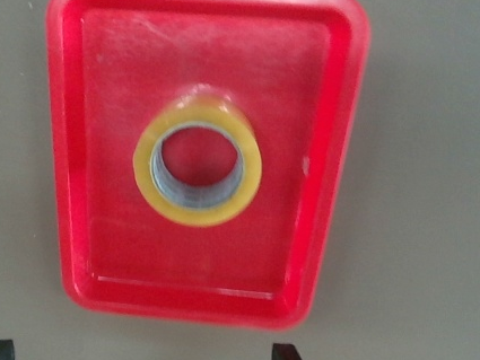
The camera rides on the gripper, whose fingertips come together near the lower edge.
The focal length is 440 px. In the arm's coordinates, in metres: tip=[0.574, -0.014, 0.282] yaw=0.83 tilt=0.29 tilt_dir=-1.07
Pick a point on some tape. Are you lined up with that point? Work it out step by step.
Tape: pixel (179, 201)
Spot straight below the gripper: (189, 145)
Error right in the picture ~ -0.008 m
Error up in the picture ~ -0.042 m
Picture right, in the arm's axes = (cos(yaw), sin(yaw)) = (cos(0.83), sin(0.83)) = (0.675, 0.738)
Picture up, in the arm's axes = (-sin(yaw), cos(yaw)) = (-0.738, 0.675)
Move = error right * picture right + error up * picture up = -0.008 * (0.675, 0.738) + (-0.042) * (-0.738, 0.675) = (0.026, -0.034) m
Goal = tip + move = (0.574, -0.014) + (0.026, -0.034) = (0.600, -0.048) m
Length of the move = sqrt(0.026**2 + (-0.034)**2) = 0.043 m
Lined up (within 0.02 m)? 0.043 >= 0.02, so no
